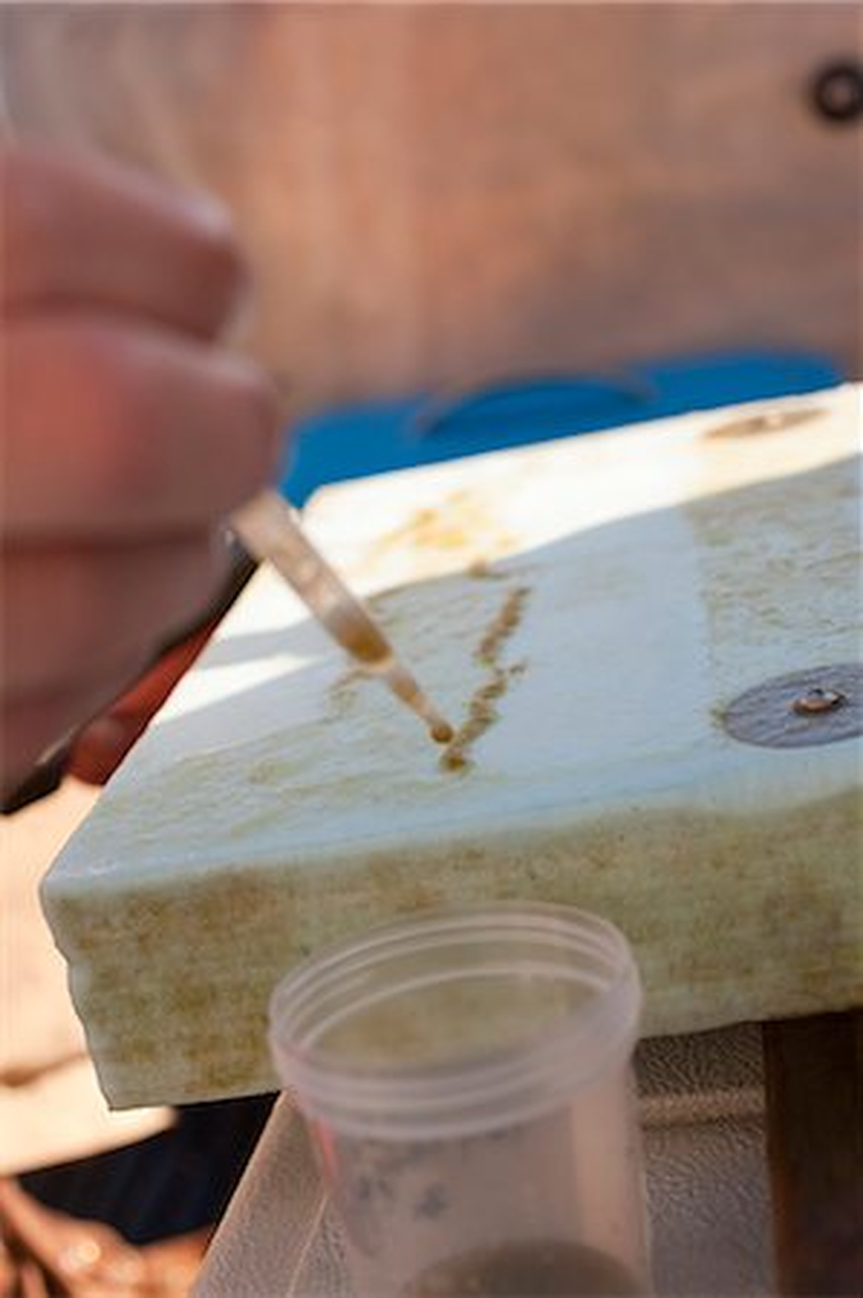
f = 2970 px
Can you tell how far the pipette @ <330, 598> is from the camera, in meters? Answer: 0.524 meters
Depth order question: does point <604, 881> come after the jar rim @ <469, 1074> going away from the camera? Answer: Yep
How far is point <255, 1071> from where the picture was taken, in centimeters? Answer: 55.3 centimeters
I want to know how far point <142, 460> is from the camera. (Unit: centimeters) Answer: 42.8 centimeters
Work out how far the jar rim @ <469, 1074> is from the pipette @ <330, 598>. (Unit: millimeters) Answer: 102 millimeters
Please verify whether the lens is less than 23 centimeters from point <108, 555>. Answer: Nope
